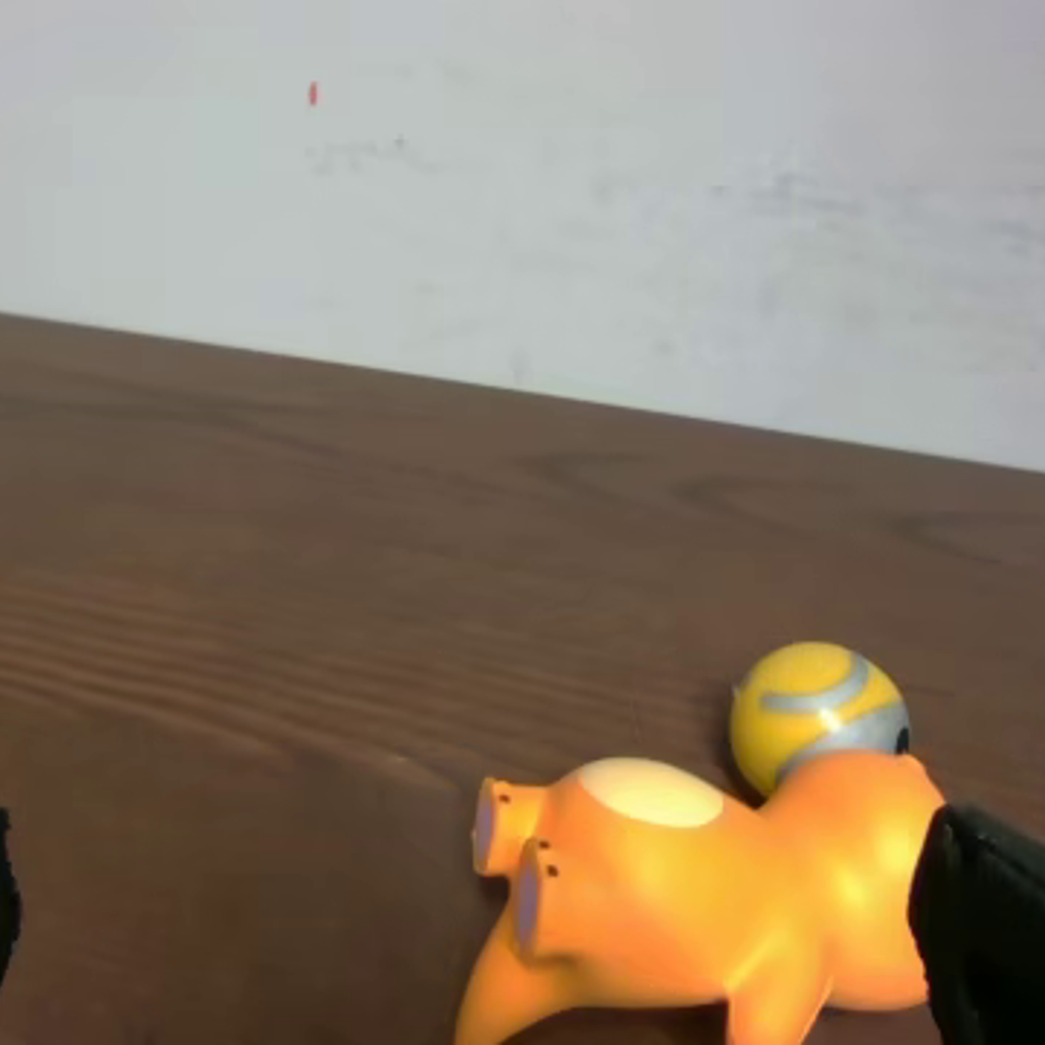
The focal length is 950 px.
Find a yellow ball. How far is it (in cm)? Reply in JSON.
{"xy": [822, 706], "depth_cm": 29.9}
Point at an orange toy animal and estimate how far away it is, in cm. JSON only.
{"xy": [692, 901], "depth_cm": 22.0}
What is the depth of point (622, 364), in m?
0.59
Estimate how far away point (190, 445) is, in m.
0.52
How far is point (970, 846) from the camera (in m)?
0.08
